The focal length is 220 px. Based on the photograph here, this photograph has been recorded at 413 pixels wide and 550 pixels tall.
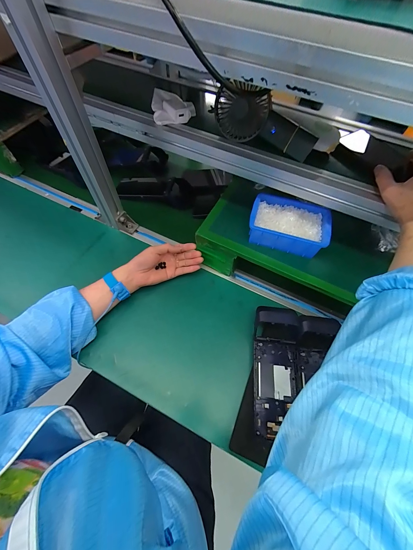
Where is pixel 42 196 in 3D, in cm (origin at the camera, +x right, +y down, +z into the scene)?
(-44.9, -21.5, 61.4)

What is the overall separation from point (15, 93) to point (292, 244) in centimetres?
69.6

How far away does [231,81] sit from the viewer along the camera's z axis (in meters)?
0.250

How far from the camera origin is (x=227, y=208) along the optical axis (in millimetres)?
496

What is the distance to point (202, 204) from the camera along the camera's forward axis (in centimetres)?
62.0

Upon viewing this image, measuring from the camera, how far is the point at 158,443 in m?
0.495

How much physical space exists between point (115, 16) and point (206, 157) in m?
0.235

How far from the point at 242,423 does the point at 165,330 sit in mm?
228

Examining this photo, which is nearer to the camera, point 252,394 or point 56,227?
point 252,394

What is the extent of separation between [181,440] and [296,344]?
0.341 metres

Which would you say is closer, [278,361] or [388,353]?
[388,353]

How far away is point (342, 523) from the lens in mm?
142

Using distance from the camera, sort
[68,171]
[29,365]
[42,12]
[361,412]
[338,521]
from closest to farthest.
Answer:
[338,521], [361,412], [42,12], [29,365], [68,171]

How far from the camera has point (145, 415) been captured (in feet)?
1.699

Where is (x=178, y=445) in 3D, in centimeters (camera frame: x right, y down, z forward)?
(-6.3, 38.3, 50.3)

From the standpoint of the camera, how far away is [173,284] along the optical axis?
1.664 feet

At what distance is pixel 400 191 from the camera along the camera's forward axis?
1.105 ft

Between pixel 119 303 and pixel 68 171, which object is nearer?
pixel 119 303

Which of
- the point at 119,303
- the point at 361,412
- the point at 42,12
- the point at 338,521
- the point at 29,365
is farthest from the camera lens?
the point at 119,303

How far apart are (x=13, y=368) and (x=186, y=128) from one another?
531 millimetres

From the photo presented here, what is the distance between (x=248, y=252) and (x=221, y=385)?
0.287m

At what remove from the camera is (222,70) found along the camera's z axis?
24.1 cm

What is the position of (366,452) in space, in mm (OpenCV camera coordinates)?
(115, 128, 162)
